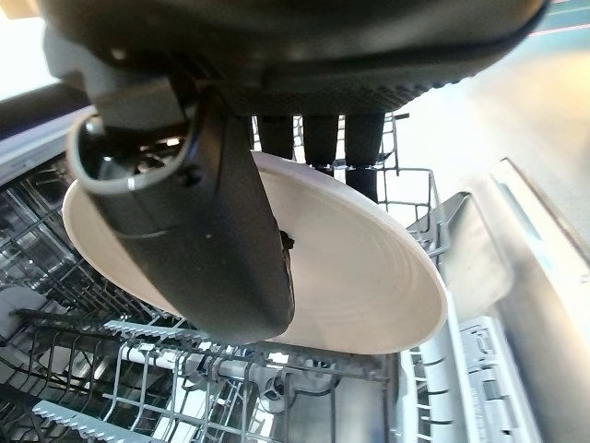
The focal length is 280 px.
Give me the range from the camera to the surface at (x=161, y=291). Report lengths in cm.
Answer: The camera is 7.4 cm from the surface at (x=161, y=291).
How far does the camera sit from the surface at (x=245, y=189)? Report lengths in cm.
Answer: The camera is 6.6 cm from the surface at (x=245, y=189).
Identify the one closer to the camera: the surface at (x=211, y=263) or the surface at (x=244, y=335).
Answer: It's the surface at (x=211, y=263).
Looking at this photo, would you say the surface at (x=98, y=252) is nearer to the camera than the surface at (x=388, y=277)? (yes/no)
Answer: No
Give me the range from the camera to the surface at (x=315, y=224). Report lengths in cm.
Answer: It's roughly 12.7 cm from the lens.
